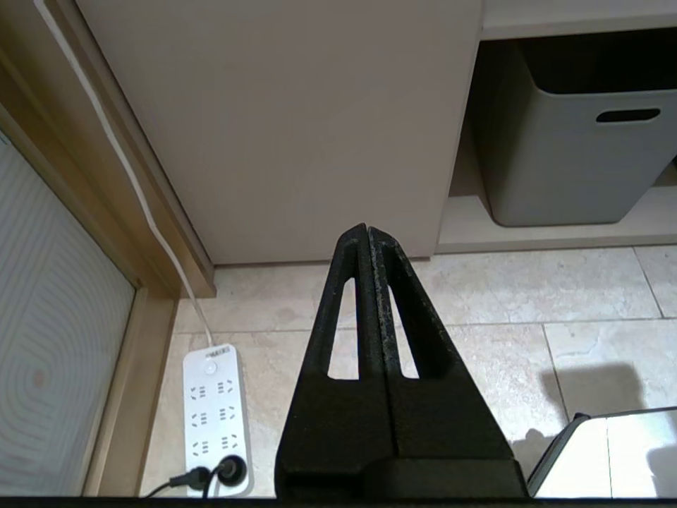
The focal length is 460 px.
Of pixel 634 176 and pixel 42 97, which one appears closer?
pixel 42 97

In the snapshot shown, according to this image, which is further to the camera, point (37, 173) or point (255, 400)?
point (255, 400)

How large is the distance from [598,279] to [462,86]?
0.468 m

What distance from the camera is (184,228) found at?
2.298 feet

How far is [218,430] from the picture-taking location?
2.165ft

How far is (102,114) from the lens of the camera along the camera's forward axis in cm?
45.7

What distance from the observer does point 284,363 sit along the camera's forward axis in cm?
74.6

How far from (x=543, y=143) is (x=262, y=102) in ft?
1.265

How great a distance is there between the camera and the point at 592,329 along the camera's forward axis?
0.748 meters

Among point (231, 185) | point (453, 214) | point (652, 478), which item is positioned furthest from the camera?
point (453, 214)

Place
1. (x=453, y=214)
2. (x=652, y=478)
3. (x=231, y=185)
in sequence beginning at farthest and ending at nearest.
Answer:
(x=453, y=214) > (x=231, y=185) > (x=652, y=478)

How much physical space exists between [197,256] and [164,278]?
0.256ft

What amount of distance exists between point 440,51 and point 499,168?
0.311 m

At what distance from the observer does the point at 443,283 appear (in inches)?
31.87

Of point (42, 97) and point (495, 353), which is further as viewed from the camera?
point (495, 353)

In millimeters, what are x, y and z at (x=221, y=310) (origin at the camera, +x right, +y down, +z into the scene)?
(-208, 100, 806)

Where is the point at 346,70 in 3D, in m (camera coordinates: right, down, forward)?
(0.008, -0.203, 0.512)

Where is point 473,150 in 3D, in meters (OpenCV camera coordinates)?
(0.264, -0.203, 0.915)

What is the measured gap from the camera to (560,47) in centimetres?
81.6

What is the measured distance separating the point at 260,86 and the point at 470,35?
0.233m

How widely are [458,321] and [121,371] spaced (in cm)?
52.4

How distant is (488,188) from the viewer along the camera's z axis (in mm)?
827

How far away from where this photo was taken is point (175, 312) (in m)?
0.800
